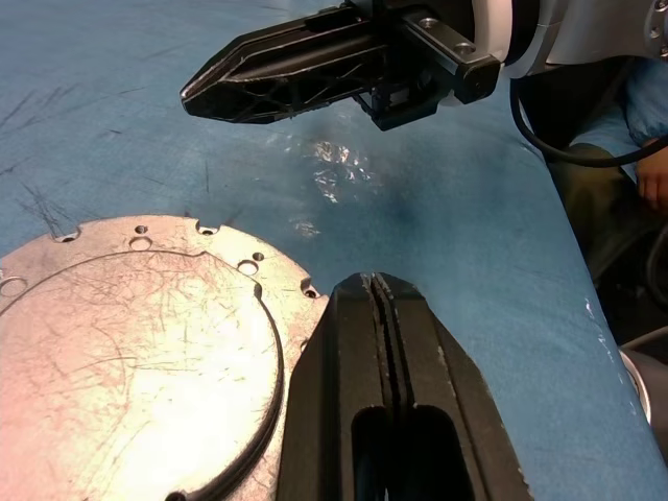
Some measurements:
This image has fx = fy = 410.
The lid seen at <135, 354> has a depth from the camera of 3.1 inches.
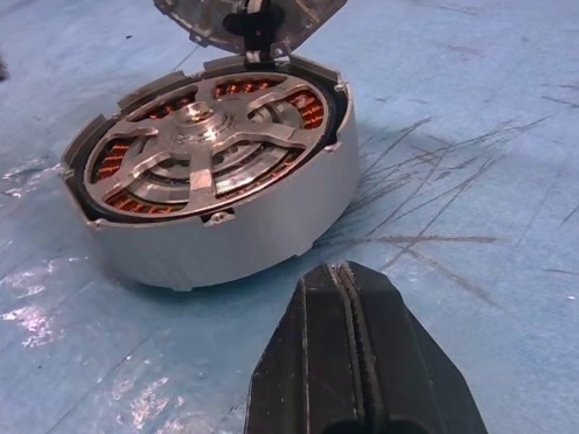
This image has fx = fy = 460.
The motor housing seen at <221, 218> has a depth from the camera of 4.4 inches.
